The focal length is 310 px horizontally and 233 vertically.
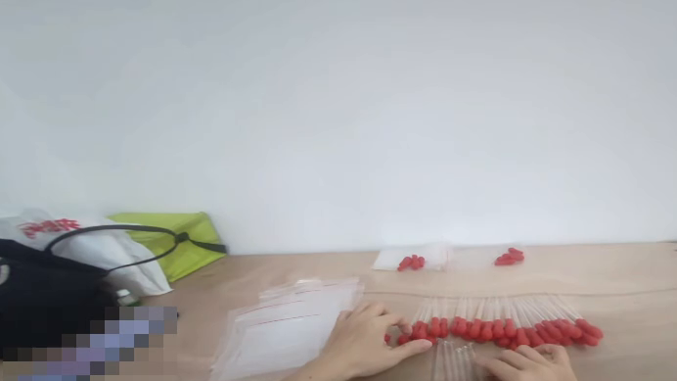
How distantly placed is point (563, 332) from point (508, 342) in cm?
6.6

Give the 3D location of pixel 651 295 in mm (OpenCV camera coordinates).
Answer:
(453, 195, 318)

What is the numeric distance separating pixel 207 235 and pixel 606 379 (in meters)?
0.77

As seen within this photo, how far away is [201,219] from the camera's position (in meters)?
0.77

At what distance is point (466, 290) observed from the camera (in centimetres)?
43.0

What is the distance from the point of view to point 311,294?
0.51m

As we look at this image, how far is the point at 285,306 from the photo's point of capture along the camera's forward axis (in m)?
0.48

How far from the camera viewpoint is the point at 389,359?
10.93 inches

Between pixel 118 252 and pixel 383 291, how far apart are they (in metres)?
0.44

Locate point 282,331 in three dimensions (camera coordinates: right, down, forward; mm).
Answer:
(-78, 250, 414)

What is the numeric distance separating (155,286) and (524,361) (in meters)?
0.62

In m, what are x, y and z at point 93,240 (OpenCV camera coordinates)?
(-0.378, 0.120, 0.633)

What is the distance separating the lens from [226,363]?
0.37 meters

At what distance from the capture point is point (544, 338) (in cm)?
26.7

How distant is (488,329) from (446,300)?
0.11m

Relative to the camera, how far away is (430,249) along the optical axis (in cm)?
59.7

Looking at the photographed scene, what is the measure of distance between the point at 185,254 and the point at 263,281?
0.21m

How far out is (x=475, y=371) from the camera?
261mm
